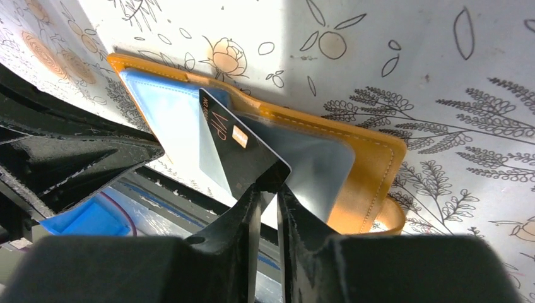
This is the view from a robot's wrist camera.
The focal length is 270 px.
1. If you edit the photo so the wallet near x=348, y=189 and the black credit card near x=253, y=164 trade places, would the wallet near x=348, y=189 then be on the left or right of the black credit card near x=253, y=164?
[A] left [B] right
A
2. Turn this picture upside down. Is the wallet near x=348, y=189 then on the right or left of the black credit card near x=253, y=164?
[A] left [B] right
A
